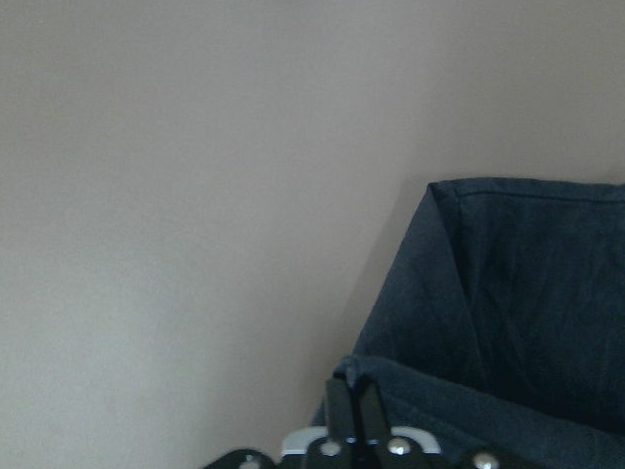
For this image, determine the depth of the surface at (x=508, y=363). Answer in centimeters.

It's roughly 25.1 cm from the lens.

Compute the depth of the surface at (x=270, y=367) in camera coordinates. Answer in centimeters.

The depth is 26.1 cm.

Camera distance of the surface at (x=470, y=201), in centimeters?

About 25.6 cm from the camera.

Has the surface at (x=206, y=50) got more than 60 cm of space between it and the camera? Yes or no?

no

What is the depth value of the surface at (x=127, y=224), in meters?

It's 0.255 m away.

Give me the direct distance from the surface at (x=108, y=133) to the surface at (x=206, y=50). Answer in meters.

Best guess: 0.071 m.

